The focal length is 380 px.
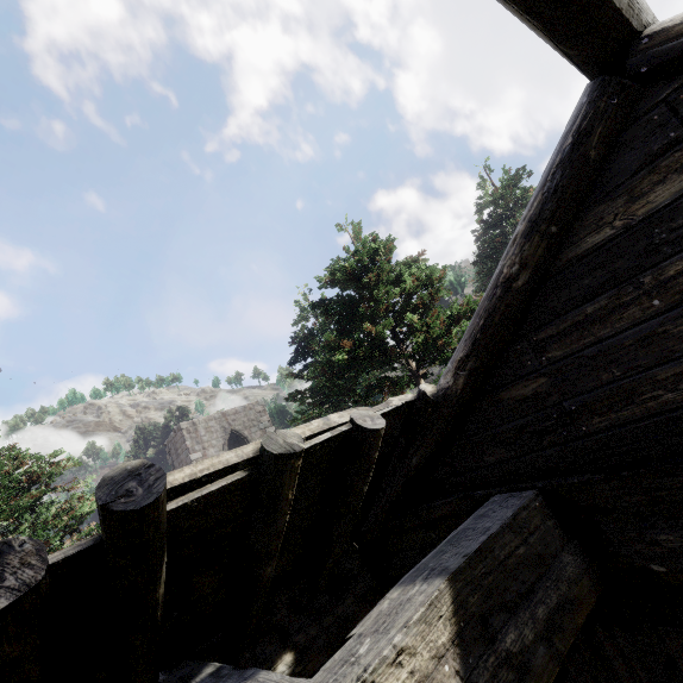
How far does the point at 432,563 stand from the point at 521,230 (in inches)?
98.1

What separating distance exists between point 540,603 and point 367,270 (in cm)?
910

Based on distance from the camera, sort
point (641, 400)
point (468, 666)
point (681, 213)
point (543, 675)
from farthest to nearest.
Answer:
point (641, 400) > point (681, 213) > point (543, 675) > point (468, 666)

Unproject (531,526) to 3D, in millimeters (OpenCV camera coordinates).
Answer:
(1341, 1300, 2593)

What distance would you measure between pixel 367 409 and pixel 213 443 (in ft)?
78.4

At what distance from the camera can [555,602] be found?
2336 millimetres

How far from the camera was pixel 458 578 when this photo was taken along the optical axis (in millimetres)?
2063

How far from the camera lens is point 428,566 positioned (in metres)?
2.29

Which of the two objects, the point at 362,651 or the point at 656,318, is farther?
the point at 656,318

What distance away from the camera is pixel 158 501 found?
169 centimetres

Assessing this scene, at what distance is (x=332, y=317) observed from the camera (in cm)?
1089

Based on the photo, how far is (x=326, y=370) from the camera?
408 inches

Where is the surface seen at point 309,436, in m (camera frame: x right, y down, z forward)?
(-0.23, 0.70, 2.82)

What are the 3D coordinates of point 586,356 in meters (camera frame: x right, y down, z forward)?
(1.84, 0.11, 2.78)

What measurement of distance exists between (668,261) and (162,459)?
64050mm

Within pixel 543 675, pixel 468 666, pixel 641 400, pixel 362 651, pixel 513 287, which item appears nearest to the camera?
pixel 362 651

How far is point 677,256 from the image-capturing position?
2355 millimetres

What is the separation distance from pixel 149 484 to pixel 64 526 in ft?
36.7

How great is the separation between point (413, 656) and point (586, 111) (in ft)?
11.2

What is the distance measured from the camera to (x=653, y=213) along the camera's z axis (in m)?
2.44

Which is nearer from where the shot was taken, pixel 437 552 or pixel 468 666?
pixel 468 666

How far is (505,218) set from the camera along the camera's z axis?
695 inches

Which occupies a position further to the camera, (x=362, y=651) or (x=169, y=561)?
(x=169, y=561)
